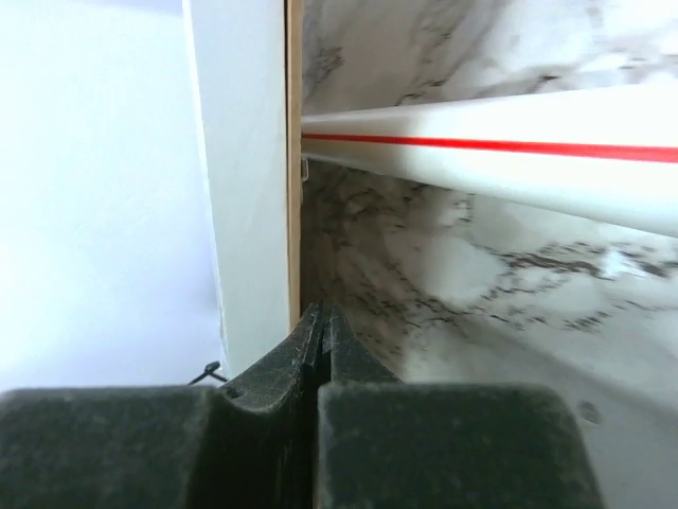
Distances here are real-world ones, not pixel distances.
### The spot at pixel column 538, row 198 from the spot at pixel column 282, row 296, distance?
3.1 in.

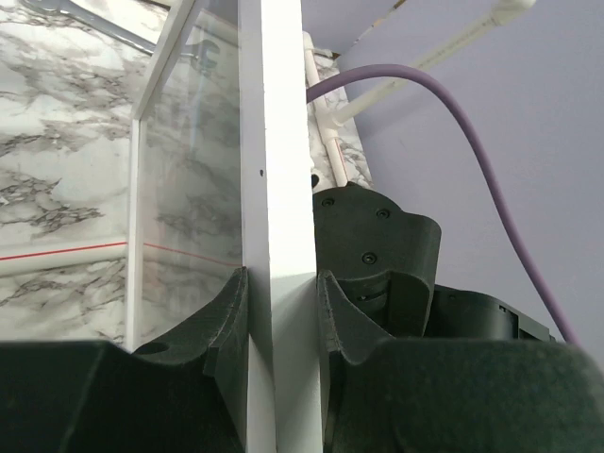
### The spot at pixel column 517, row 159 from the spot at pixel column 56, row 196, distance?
27.4 in.

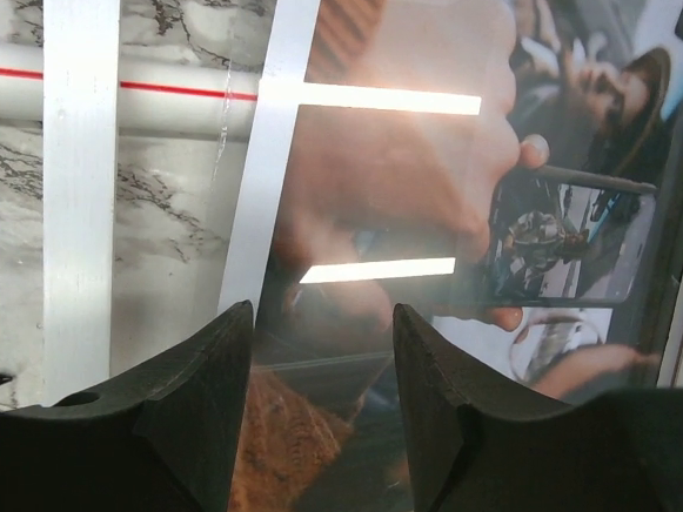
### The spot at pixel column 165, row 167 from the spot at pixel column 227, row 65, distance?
2.0 in.

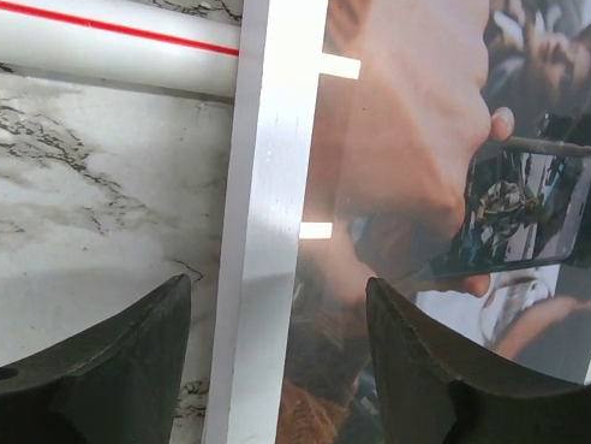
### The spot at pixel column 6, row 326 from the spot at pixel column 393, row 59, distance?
6.8 in.

